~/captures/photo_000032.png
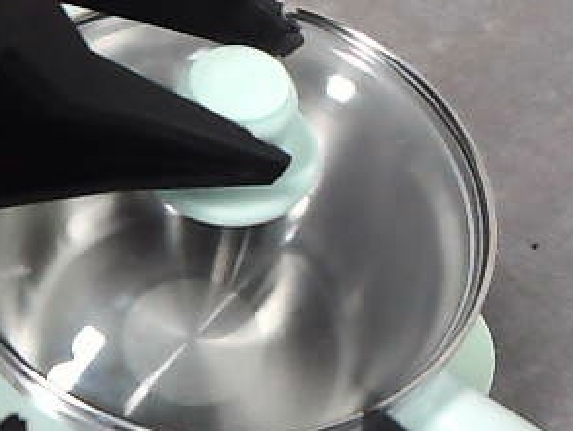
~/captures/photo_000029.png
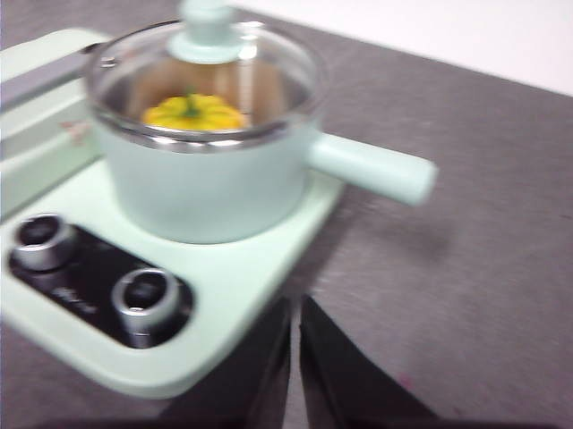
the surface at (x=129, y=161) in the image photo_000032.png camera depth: 18.8 cm
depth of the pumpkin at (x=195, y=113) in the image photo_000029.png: 30.3 cm
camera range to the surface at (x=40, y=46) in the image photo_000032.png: 16.5 cm
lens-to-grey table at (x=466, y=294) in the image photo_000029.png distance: 33.4 cm
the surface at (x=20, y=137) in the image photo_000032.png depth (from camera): 17.4 cm
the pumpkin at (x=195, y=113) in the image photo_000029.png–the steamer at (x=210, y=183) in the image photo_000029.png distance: 8.6 cm
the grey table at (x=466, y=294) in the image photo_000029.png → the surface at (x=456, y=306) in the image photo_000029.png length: 1.5 cm
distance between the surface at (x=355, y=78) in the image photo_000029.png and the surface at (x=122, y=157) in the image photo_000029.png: 43.2 cm
